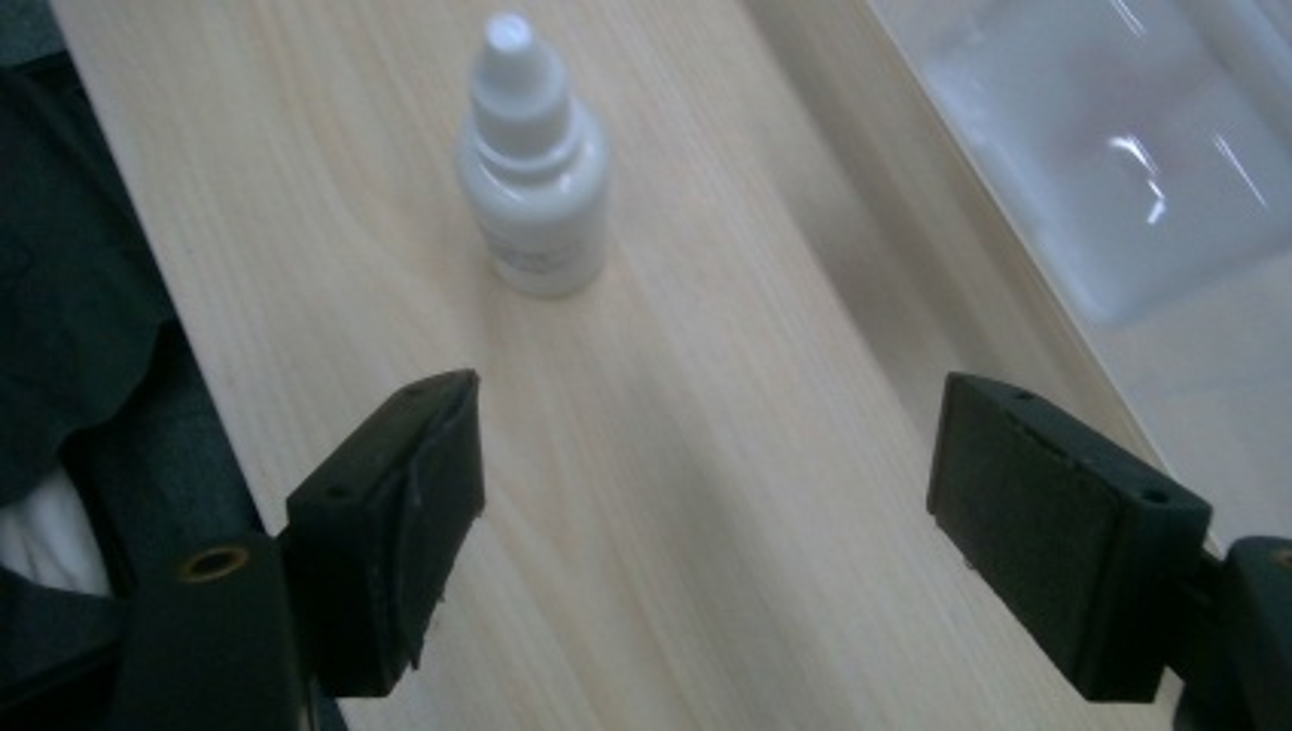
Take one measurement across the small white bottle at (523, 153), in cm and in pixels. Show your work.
Physical span: about 2.9 cm
Edge pixels: (458, 153), (607, 153)
Span in pixels = 607 - 458 = 149 px
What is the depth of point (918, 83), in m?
0.197
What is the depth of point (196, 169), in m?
0.178
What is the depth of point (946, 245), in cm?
18.8
